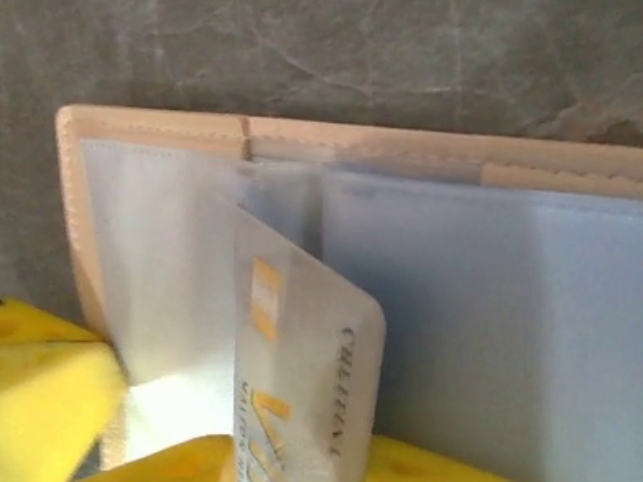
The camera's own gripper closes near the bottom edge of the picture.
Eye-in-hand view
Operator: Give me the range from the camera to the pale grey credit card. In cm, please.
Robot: 8.8 centimetres
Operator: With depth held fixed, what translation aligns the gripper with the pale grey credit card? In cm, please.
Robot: Right 0.2 centimetres; up 2.0 centimetres
